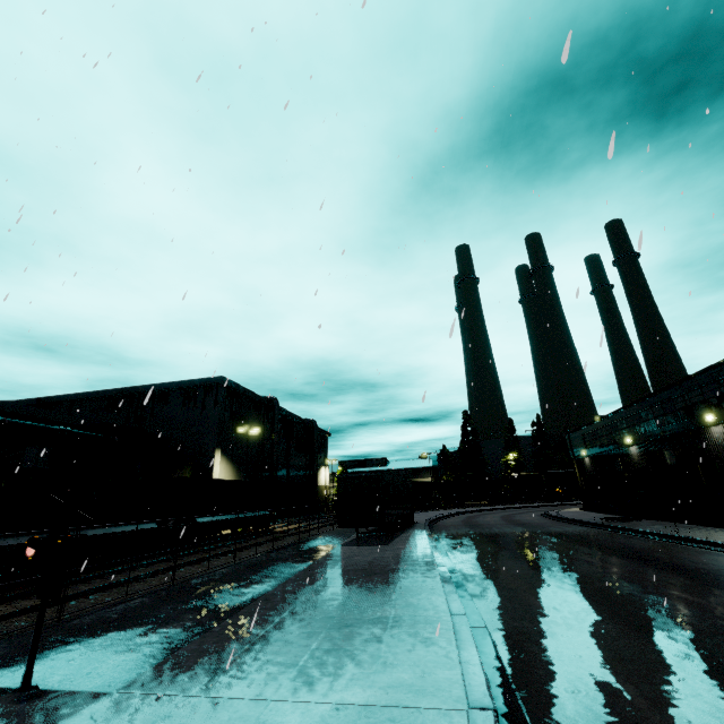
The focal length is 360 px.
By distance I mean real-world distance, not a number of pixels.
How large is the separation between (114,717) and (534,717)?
5.34 metres

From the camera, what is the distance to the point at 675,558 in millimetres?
13680

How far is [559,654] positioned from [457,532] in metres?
21.5

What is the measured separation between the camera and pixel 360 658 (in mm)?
5895

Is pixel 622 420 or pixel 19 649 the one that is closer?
pixel 19 649

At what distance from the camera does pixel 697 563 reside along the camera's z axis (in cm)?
1258

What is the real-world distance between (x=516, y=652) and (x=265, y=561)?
1361 cm

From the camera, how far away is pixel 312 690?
4996 millimetres

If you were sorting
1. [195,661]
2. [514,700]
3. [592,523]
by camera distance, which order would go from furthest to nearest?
[592,523] → [195,661] → [514,700]

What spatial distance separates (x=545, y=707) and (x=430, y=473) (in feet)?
221

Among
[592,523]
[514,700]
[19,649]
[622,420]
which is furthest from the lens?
[622,420]

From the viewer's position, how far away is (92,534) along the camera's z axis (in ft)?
51.1

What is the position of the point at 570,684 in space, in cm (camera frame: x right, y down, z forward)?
(307, 475, 532)

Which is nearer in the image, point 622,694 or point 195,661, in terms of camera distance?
point 622,694

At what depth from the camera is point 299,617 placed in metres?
8.16

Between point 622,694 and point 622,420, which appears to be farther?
point 622,420

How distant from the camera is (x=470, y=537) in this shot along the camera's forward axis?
22.7 meters

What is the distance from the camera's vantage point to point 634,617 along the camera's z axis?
789cm

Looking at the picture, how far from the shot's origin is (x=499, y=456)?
79.6m

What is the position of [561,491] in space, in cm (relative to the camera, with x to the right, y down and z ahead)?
(3380, 2193, 6128)

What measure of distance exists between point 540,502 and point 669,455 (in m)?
42.8

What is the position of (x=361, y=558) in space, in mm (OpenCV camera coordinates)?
(-24, 8429, 15547)

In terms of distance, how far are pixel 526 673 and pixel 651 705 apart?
159cm
